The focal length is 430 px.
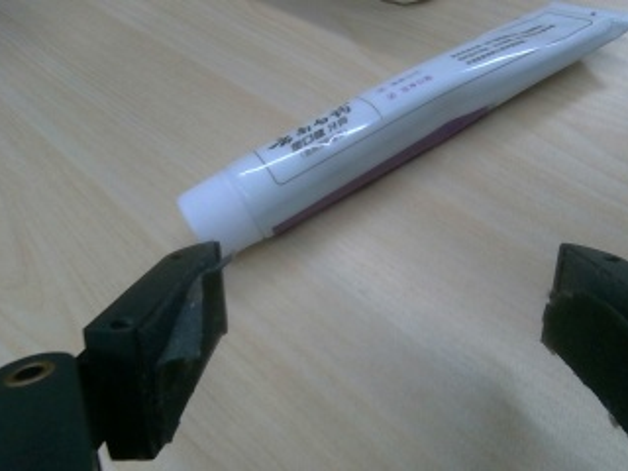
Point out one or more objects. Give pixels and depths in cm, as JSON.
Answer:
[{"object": "glossy white toothpaste tube", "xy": [393, 122], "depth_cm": 15.1}]

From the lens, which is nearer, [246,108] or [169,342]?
[169,342]

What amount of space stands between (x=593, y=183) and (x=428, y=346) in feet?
0.29

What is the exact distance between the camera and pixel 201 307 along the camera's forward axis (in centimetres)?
8.7

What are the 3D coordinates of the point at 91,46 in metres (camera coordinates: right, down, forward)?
(-0.128, -0.109, 0.255)

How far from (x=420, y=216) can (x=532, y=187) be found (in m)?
0.04

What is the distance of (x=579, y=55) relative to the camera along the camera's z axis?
0.17 metres

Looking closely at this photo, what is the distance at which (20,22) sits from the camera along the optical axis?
11.08 inches

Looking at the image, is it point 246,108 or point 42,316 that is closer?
point 42,316

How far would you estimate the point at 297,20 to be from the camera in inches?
9.26

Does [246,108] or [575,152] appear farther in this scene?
[246,108]

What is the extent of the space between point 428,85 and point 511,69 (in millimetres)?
35

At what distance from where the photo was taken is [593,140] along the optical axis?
162mm

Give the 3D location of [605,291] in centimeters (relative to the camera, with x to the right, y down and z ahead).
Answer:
(5.4, 1.0, 7.4)

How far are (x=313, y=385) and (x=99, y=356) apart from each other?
0.08m

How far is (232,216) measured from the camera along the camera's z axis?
0.478ft

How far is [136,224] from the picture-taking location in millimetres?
182

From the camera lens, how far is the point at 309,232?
16.5 cm
